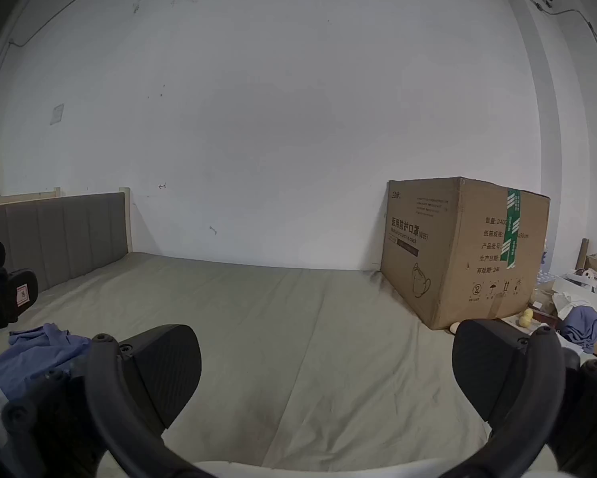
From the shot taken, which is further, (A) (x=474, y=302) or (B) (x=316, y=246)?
(B) (x=316, y=246)

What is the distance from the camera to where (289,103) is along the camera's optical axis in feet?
3.445

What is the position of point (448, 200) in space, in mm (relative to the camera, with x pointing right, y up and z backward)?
(460, 111, -592)

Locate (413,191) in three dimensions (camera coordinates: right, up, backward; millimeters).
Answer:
(472, 192, -841)

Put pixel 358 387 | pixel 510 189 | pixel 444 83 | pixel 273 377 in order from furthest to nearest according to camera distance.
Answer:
pixel 444 83, pixel 510 189, pixel 273 377, pixel 358 387

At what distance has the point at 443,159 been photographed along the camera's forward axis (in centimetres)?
108.1

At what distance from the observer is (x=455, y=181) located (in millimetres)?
550

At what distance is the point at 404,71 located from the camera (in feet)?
3.192

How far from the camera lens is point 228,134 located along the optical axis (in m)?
1.091

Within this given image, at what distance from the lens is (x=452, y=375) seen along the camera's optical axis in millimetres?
412

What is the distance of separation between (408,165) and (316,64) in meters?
0.767

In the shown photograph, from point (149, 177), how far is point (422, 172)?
1.589m

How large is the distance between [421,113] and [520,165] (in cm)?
92.1

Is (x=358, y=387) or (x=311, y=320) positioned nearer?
(x=358, y=387)

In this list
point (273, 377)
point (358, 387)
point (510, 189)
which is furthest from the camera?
point (510, 189)

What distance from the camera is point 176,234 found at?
121.2 cm

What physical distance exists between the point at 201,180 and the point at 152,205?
1.207 feet

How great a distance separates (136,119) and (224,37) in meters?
0.731

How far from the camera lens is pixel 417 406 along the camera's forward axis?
1.145 ft

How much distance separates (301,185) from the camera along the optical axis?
114.6 centimetres

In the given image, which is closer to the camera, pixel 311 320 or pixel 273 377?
pixel 273 377

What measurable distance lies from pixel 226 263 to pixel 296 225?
434 mm

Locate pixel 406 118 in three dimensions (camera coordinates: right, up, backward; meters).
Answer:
(0.589, 0.663, -1.042)
